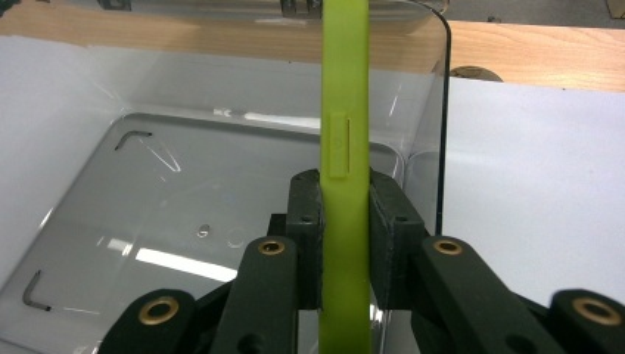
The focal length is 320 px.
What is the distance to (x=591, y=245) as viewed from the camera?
0.17 m

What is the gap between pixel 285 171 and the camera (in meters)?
0.21

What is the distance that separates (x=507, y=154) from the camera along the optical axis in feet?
0.66

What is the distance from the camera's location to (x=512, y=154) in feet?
0.66

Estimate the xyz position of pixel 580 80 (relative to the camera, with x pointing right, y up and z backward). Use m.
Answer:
(0.209, 0.075, -0.248)

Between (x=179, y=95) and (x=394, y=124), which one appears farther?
(x=179, y=95)

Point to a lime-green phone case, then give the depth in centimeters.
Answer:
(344, 148), 7.9 centimeters

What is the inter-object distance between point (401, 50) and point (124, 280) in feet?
0.83

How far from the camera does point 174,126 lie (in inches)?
9.53

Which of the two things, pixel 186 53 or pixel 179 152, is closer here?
pixel 179 152

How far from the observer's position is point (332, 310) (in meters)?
0.09

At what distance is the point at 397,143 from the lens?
21.3 cm

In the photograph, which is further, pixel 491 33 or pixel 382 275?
pixel 491 33

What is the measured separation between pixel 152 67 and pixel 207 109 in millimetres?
81

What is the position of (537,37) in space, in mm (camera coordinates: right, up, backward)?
(196, 121, -277)

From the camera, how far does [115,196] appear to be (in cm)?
21.5

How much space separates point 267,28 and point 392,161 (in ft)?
0.57

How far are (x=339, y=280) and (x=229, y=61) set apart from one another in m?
0.24
